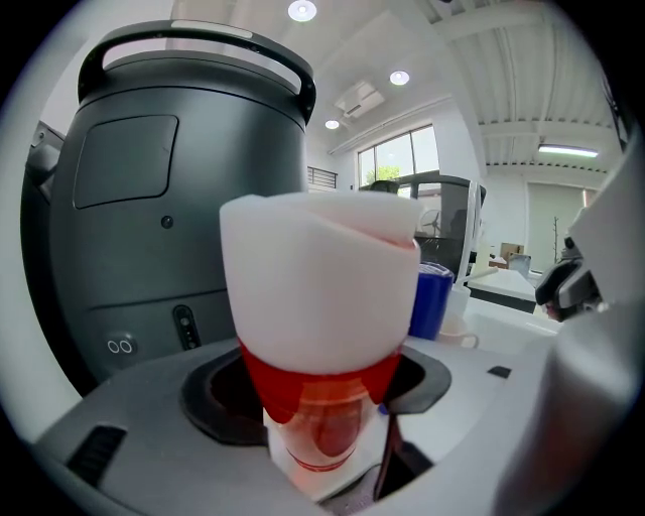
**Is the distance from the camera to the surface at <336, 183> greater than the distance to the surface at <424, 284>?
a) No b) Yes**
b) Yes

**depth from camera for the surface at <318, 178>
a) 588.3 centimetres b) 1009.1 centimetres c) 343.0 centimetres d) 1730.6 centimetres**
a) 588.3 centimetres

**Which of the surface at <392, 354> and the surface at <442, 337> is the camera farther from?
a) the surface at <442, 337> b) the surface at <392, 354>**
a) the surface at <442, 337>

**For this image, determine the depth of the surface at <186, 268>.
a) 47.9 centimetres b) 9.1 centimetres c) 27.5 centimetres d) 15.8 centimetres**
d) 15.8 centimetres

